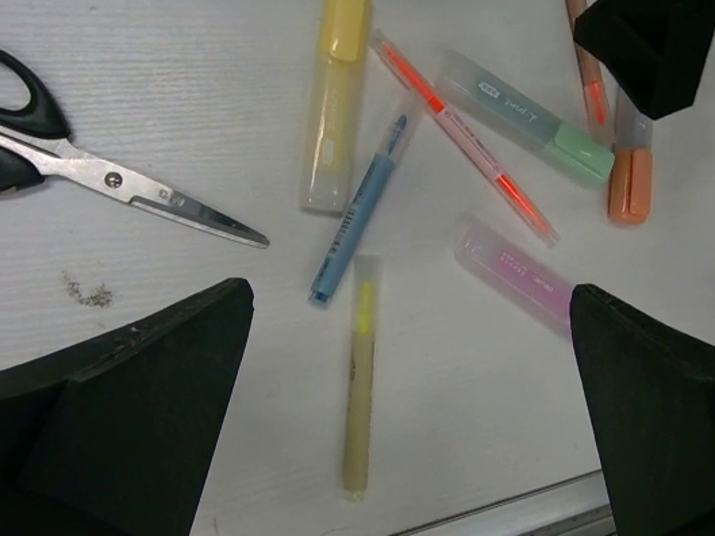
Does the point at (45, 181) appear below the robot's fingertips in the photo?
No
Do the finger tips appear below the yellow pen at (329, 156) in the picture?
Yes
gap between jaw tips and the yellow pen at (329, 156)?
Roughly 12.5 centimetres
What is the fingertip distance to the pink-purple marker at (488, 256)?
Roughly 13.8 centimetres
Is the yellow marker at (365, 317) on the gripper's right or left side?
Left
